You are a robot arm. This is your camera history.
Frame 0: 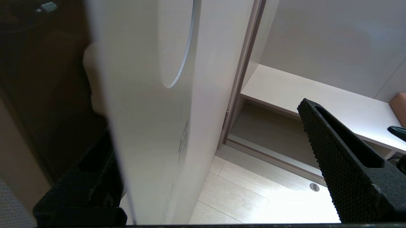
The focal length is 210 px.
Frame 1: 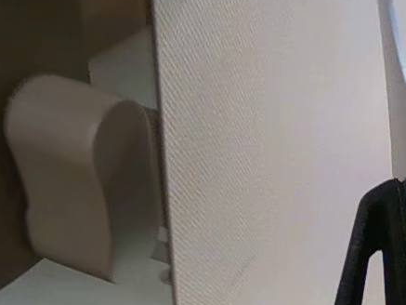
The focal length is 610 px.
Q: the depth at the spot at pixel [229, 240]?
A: 0.29 m.
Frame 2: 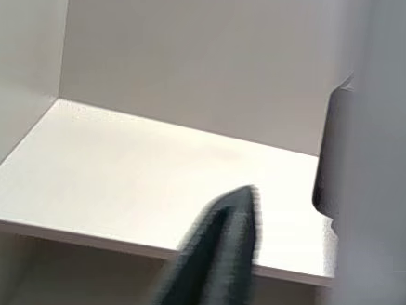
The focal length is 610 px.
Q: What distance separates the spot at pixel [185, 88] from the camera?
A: 1.26 m.
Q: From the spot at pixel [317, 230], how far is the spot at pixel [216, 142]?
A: 0.33 m.
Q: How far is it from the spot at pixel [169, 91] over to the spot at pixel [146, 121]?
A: 0.07 m.
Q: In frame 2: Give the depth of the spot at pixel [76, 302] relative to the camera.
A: 1.24 m.
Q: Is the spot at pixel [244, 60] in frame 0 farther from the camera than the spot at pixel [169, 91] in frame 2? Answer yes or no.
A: No.
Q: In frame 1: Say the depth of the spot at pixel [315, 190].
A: 0.36 m.
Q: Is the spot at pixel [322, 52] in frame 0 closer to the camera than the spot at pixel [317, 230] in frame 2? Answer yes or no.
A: No.
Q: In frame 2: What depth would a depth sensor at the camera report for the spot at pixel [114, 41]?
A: 1.24 m.
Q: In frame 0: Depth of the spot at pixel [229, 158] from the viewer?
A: 1.25 m.
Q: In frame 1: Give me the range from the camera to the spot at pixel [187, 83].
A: 0.22 m.
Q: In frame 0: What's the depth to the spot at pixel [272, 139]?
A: 1.33 m.
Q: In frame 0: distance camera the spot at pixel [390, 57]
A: 1.12 m.
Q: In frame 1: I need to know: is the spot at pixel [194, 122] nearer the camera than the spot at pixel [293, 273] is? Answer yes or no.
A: Yes.
